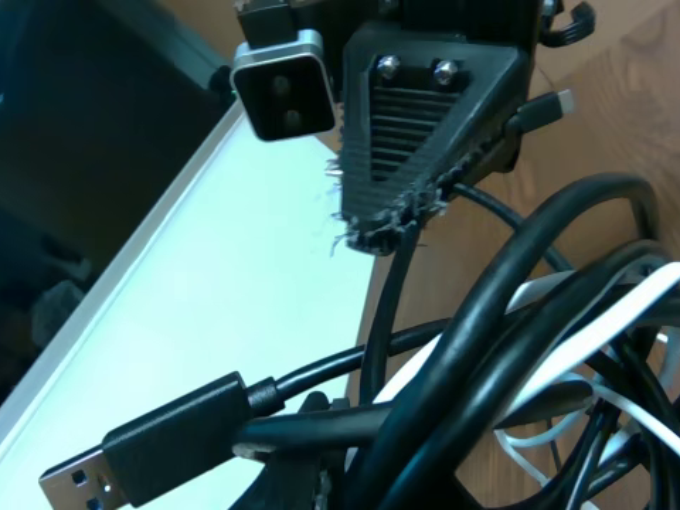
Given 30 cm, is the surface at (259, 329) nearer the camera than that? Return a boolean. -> False
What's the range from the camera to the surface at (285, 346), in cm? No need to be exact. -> 69 cm.
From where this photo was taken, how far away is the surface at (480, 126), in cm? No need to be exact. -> 14 cm.
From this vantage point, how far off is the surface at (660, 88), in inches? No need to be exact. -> 23 in.
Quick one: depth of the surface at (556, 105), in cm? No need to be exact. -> 17 cm.
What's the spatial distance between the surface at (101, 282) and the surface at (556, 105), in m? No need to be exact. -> 0.57 m.
